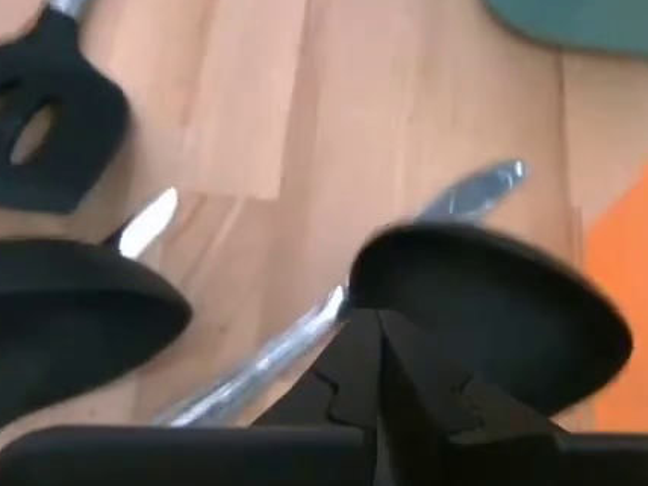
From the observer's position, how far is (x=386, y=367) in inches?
3.37

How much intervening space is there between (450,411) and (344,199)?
0.555 ft

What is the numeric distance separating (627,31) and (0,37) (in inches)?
12.08

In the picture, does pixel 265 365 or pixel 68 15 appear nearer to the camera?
pixel 265 365

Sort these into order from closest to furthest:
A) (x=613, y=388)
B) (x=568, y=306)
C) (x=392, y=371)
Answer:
(x=392, y=371)
(x=568, y=306)
(x=613, y=388)

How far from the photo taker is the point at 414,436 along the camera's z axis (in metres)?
0.073

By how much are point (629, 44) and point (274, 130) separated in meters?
0.181

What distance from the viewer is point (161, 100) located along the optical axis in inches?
9.40

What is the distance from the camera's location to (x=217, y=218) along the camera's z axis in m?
0.222

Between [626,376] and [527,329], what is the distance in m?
0.059

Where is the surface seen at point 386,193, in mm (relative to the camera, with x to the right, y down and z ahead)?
(29, -23, 228)

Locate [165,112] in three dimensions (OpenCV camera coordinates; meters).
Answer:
(-0.076, -0.063, 0.237)

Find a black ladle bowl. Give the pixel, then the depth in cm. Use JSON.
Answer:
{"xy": [500, 312], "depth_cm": 16.6}

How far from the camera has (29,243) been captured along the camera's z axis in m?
0.149

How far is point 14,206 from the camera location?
18.2 cm

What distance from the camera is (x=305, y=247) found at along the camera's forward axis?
21.9 centimetres

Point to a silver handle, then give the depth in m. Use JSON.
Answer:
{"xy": [243, 377], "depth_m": 0.198}

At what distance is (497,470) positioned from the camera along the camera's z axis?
4.5 centimetres

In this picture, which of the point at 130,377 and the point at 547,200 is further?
the point at 547,200
